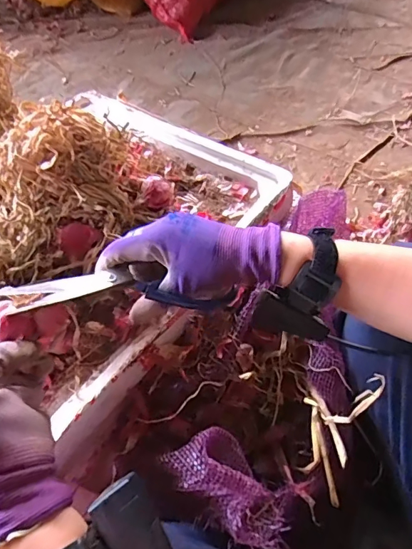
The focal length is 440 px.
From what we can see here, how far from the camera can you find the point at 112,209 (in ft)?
1.534

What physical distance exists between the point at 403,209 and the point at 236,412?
64.4 cm

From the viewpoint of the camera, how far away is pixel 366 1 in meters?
1.581

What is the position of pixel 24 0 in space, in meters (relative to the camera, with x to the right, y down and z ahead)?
(-0.667, -1.014, 1.626)

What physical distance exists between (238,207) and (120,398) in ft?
0.896

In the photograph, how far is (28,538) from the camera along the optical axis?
10.54 inches

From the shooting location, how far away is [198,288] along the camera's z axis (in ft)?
1.223

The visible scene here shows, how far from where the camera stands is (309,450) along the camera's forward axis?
1.440ft

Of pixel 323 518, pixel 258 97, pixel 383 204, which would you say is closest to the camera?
pixel 323 518

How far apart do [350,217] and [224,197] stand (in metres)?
0.512

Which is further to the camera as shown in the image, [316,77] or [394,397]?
[316,77]

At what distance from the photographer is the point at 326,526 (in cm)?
51.3

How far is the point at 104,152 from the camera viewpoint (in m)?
0.463

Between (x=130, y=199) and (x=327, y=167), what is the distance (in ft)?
2.357

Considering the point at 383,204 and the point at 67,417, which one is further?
the point at 383,204

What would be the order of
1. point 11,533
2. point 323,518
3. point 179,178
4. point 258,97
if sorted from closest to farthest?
point 11,533
point 323,518
point 179,178
point 258,97

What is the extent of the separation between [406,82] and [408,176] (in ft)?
1.602

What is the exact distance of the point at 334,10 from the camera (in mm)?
1543

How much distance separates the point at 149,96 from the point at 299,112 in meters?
0.452

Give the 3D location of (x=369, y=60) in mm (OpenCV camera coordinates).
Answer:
(531, -697, 1378)

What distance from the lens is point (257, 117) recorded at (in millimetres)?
1216

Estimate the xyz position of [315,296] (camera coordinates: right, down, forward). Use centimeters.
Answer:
(9.4, 1.9, 36.8)

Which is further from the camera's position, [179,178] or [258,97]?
[258,97]
